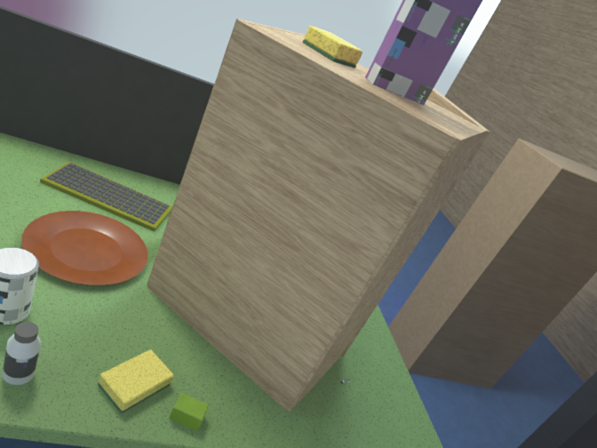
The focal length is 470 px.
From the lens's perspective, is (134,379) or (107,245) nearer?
(134,379)

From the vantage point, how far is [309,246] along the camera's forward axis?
753 millimetres

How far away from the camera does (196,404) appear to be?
0.750 m

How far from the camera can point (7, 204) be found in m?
0.996

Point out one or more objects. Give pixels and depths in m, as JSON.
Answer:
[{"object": "block", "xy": [188, 412], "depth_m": 0.731}, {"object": "sponge", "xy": [135, 380], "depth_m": 0.738}, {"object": "can", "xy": [8, 285], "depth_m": 0.706}, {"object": "keyboard", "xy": [107, 196], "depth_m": 1.155}]

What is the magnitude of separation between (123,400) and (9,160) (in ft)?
2.487

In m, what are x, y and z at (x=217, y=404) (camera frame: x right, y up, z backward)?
(-0.140, -0.310, -0.800)

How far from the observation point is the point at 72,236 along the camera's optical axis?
0.993m

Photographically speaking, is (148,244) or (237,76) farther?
(148,244)

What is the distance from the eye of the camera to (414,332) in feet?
8.387

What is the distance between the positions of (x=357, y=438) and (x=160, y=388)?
37.2 centimetres

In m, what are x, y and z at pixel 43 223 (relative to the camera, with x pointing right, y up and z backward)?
(-0.545, 0.001, -0.975)

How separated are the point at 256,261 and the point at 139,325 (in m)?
0.266

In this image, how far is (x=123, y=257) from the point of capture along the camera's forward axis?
100.6cm

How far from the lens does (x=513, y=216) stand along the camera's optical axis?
214.5 cm

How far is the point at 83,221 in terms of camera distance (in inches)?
40.99

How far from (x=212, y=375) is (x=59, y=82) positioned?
0.857 metres
